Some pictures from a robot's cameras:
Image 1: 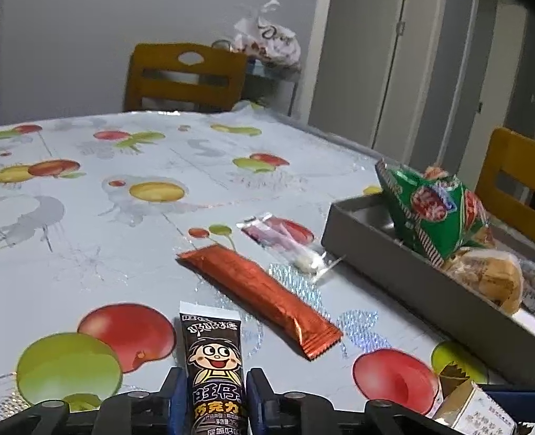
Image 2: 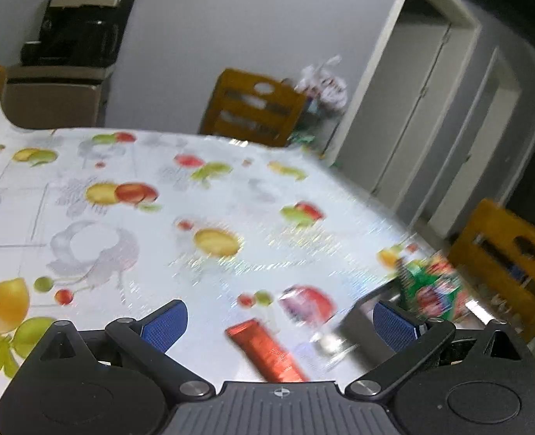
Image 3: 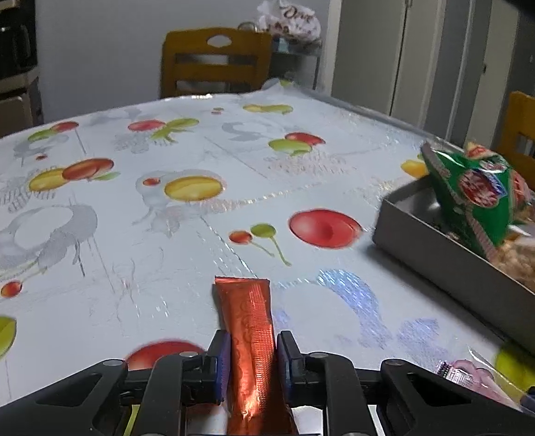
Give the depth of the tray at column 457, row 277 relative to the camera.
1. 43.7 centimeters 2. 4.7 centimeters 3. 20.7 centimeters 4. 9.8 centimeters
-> 3
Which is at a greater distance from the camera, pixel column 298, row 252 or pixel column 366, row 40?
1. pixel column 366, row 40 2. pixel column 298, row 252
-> 1
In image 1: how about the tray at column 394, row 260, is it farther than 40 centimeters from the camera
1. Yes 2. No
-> 2
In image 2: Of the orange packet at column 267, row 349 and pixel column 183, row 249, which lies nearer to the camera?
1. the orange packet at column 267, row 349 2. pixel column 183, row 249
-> 1
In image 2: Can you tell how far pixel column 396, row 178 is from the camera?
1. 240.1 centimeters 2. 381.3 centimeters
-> 1
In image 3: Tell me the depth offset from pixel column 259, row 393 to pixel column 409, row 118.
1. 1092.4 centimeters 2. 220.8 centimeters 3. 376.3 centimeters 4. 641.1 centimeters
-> 2
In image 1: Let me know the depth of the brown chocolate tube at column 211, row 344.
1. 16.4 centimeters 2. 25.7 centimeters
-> 1
